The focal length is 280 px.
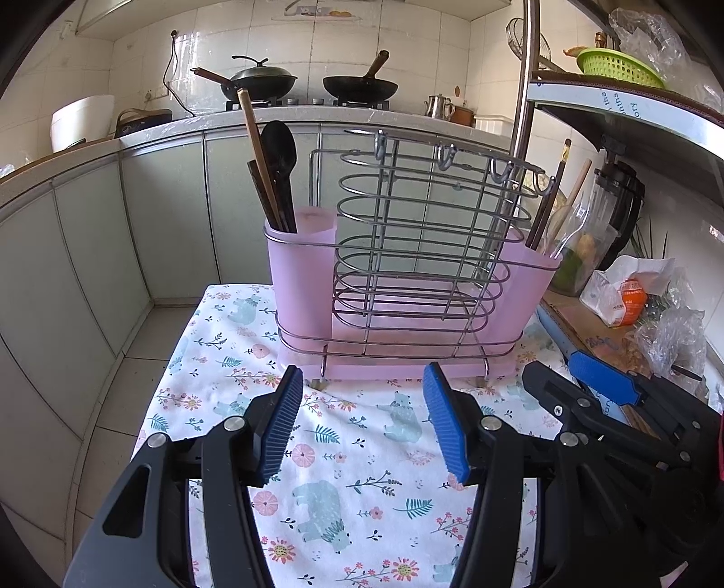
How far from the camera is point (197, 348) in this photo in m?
0.29

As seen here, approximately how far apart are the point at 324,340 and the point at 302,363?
0.106 ft

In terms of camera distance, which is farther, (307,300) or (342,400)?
(342,400)

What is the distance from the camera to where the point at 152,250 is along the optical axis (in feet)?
2.83

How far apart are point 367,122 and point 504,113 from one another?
667mm

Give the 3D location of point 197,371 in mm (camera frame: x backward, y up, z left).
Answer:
(-262, -81, 182)

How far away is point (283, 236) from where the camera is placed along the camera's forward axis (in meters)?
0.19

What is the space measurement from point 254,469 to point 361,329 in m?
0.23

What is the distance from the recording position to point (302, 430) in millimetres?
233

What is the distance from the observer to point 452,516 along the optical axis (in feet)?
0.55

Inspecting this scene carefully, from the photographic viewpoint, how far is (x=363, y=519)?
16.8 centimetres

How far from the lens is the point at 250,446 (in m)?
0.07

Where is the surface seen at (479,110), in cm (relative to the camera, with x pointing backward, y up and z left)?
(-106.3, 93.2, -58.2)

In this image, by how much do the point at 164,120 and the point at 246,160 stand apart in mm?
600

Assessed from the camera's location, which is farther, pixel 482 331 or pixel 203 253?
pixel 203 253

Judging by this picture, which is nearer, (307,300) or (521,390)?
(307,300)

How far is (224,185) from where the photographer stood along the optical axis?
79.7cm
